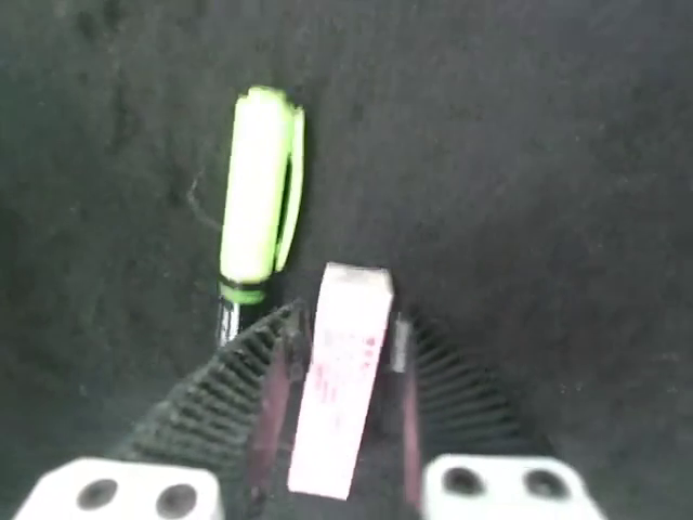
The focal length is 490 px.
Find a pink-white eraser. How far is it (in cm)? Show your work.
Pixel: (338, 379)
Edges: (306, 375), (374, 386)
Size in the image = sqrt((374 - 306)^2 + (386 - 375)^2) = 69 px
Physical size: about 1.7 cm
Distance from the camera = focal length * physical size / size in the image = 490 * 1.7 / 69 = 12.1 cm
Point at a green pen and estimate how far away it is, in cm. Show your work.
Pixel: (258, 195)
Edges: (224, 211), (296, 219)
Size in the image = sqrt((296 - 224)^2 + (219 - 211)^2) = 72 px
Physical size: about 1.7 cm
Distance from the camera = focal length * physical size / size in the image = 490 * 1.7 / 72 = 11.6 cm
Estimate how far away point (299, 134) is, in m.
0.107
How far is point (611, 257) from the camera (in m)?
0.122
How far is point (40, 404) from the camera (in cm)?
14.3
